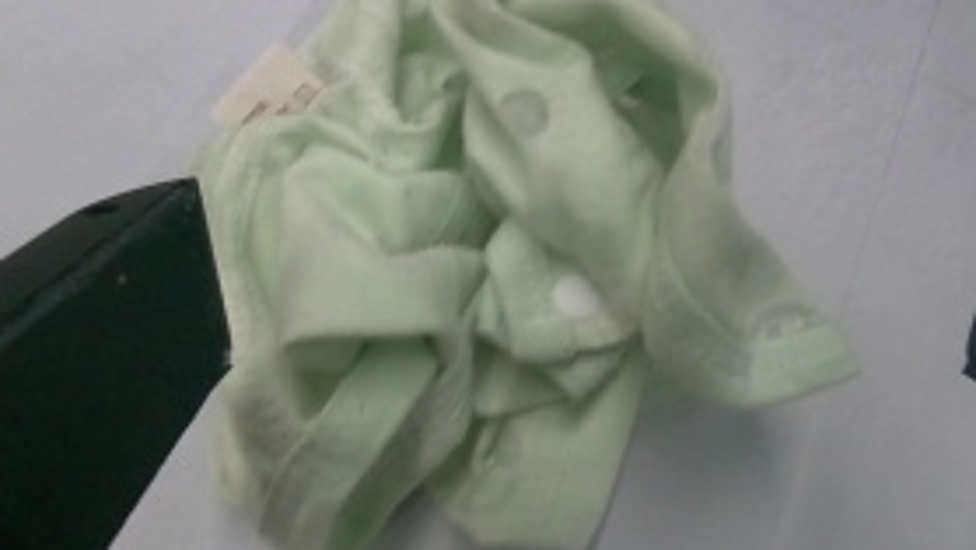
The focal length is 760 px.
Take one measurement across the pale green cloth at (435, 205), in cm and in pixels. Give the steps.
Actual size ≈ 12.2 cm
Endpoints: (339, 0), (590, 532)
Size in pixels = √((590 − 339)² + (532 − 0)²) = 588 px
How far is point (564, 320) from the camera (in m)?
0.137
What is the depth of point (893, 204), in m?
0.202
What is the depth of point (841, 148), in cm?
20.5
